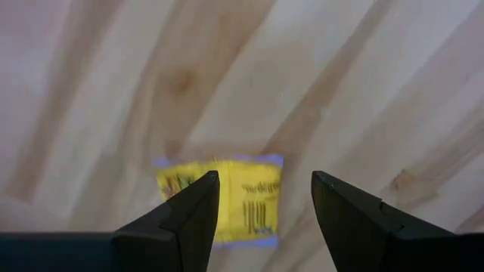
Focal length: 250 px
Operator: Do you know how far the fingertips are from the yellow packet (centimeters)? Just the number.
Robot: 4.6
